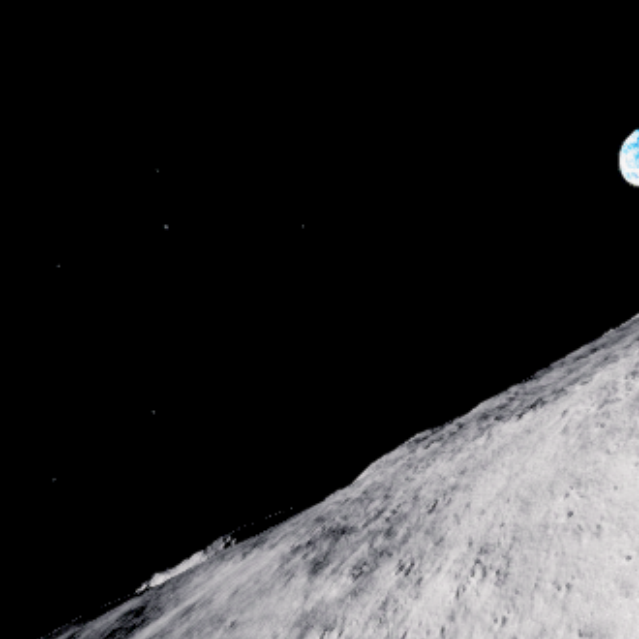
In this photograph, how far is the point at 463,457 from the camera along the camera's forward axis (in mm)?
42892

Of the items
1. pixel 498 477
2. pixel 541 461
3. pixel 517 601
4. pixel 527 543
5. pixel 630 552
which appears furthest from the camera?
pixel 498 477

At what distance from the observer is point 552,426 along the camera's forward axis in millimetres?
29217

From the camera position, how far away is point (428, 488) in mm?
38962

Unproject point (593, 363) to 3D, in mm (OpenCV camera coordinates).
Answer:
(25132, 4115, 53241)

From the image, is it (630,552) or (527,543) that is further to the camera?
(527,543)

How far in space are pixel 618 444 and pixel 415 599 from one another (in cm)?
826

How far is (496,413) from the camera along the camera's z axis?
65257 millimetres

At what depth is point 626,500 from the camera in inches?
553

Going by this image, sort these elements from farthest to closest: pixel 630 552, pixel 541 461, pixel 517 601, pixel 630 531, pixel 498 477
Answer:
pixel 498 477, pixel 541 461, pixel 517 601, pixel 630 531, pixel 630 552

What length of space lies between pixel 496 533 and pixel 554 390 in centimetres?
3317

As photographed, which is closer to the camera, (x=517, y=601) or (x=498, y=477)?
(x=517, y=601)

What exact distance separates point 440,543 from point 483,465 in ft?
34.8

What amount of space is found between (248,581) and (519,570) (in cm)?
3984

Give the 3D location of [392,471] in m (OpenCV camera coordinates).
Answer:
(8.99, 18.20, 72.14)

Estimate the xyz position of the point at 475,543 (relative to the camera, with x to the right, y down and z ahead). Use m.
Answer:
(5.41, 7.71, 20.35)

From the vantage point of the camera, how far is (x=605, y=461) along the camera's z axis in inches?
696

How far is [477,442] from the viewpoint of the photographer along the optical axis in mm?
47338

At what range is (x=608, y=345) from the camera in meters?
69.3

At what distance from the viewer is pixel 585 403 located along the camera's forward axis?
28581mm

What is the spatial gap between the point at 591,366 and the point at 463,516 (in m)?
29.5

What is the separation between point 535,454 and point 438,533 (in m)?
5.48
